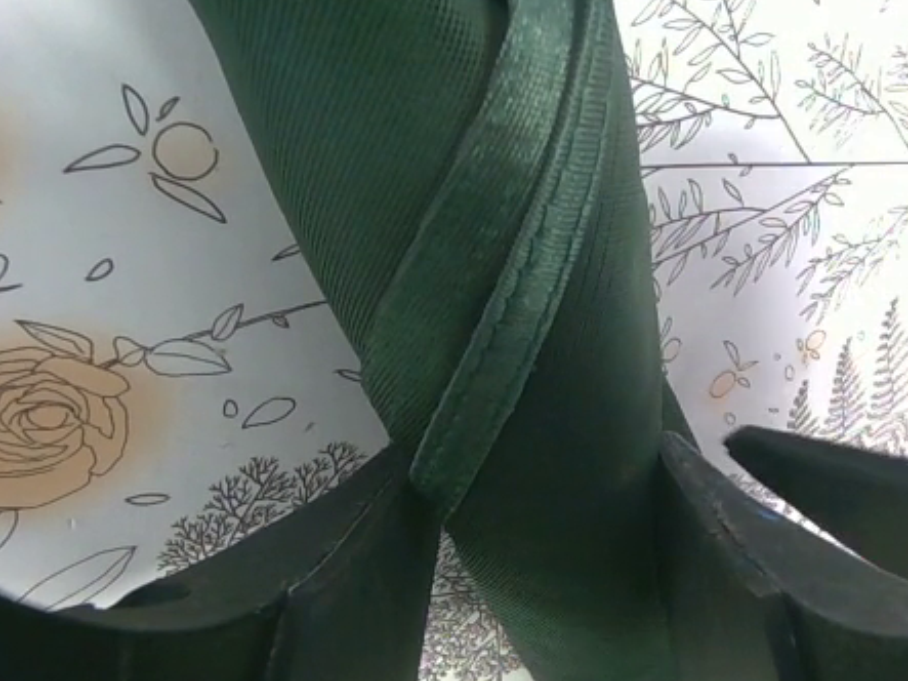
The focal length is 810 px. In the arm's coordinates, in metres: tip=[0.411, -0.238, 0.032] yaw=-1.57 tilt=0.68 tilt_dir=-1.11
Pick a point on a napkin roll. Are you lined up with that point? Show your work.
Napkin roll: at (404, 5)
Spot straight below the gripper: (542, 447)
Error right in the picture: about -0.023 m
Error up in the picture: about 0.081 m
Picture right, in the arm's axes = (cos(yaw), sin(yaw)) = (cos(-1.57), sin(-1.57)) = (0.001, -1.000)
Picture up, in the arm's axes = (-sin(yaw), cos(yaw)) = (1.000, 0.001)
Move = error right * picture right + error up * picture up = -0.023 * (0.001, -1.000) + 0.081 * (1.000, 0.001) = (0.081, 0.023) m
New position = tip + move = (0.411, -0.238) + (0.081, 0.023) = (0.492, -0.215) m
Distance to move = sqrt(0.081^2 + 0.023^2) = 0.084 m
Lined up (within 0.02 m)? 0.084 >= 0.02, so no
